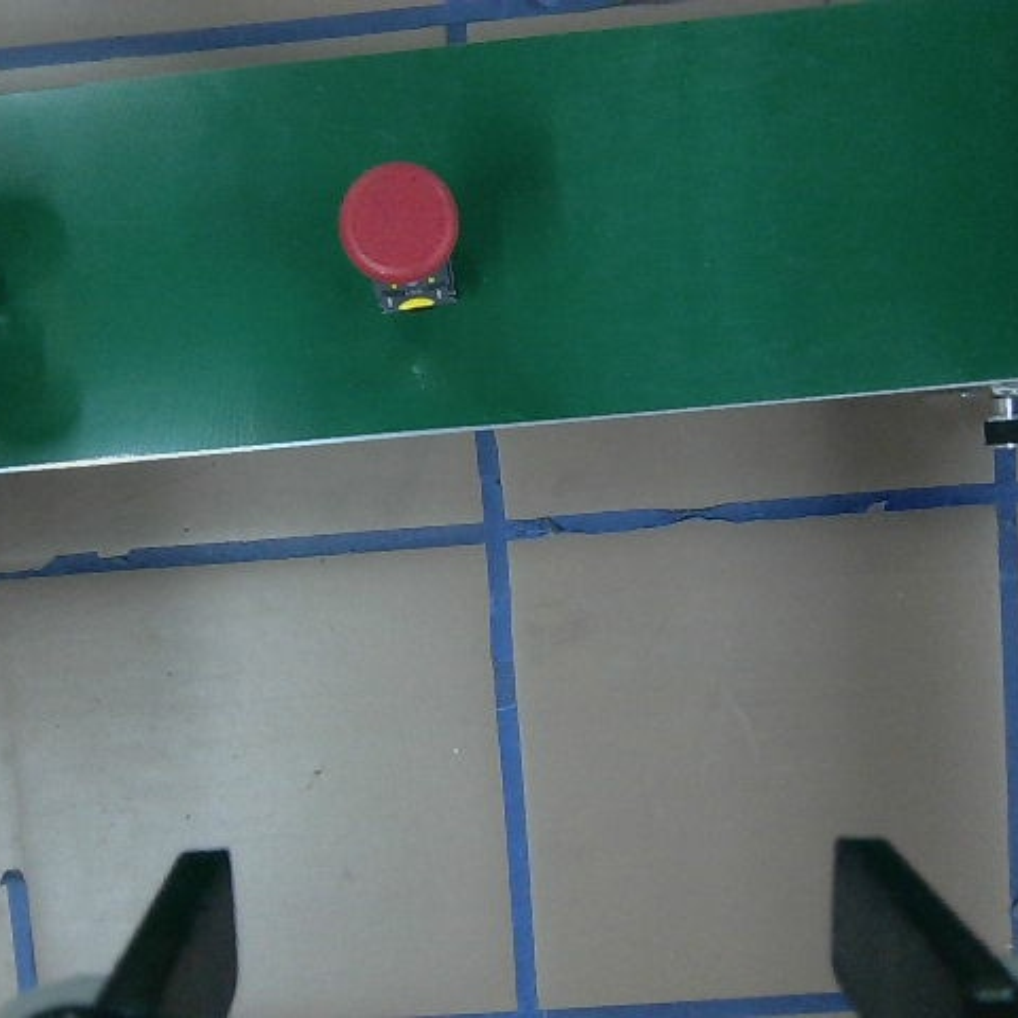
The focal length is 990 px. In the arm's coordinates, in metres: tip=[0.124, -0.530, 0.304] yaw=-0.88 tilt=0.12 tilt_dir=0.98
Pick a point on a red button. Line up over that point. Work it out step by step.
Red button: pixel (399, 213)
Going straight down, the gripper lands at: (504, 629)
Error right in the image ≈ -0.032 m
Error up in the image ≈ 0.154 m
Image right, in the arm's axes = (cos(yaw), sin(yaw)) = (cos(-0.88), sin(-0.88)) = (0.637, -0.771)
Image up, in the arm's axes = (-sin(yaw), cos(yaw)) = (0.771, 0.637)
Move = error right × image right + error up × image up = -0.032 × (0.637, -0.771) + 0.154 × (0.771, 0.637) = (0.098, 0.123) m
Goal = tip + move = (0.124, -0.530) + (0.098, 0.123) = (0.222, -0.407) m
Distance to move = √(0.098² + 0.123²) = 0.157 m
Lined up to begin with (within 0.02 m)? 0.157 ≥ 0.02, so no
